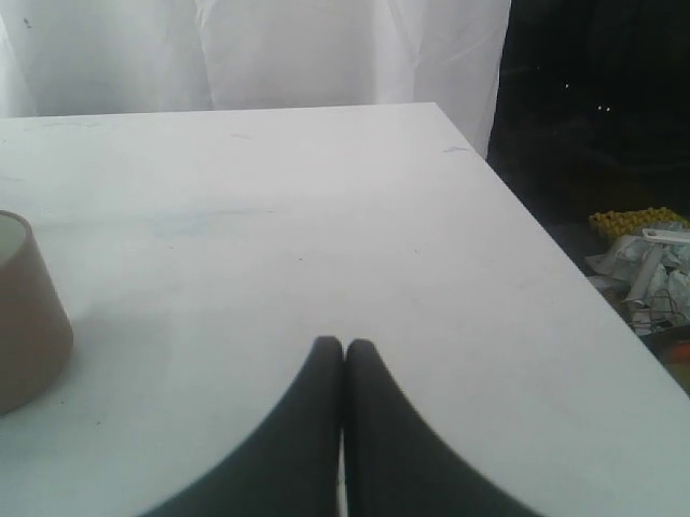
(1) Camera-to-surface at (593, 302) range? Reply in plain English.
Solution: The depth of the surface at (593, 302) is 39.6 cm.
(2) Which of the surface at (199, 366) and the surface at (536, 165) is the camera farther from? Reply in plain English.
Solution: Of the pair the surface at (199, 366) and the surface at (536, 165), the one farther out is the surface at (536, 165).
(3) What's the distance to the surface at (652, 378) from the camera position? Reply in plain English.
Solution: Looking through the camera, the surface at (652, 378) is about 33.5 cm away.
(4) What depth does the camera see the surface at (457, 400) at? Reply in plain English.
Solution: From where the picture was taken, the surface at (457, 400) is about 32.1 cm away.
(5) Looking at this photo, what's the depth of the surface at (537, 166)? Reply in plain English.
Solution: The surface at (537, 166) appears at a camera distance of 198.6 cm.
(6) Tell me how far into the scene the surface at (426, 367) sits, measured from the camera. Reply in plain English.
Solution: The surface at (426, 367) lies at roughly 34.2 cm from the camera.
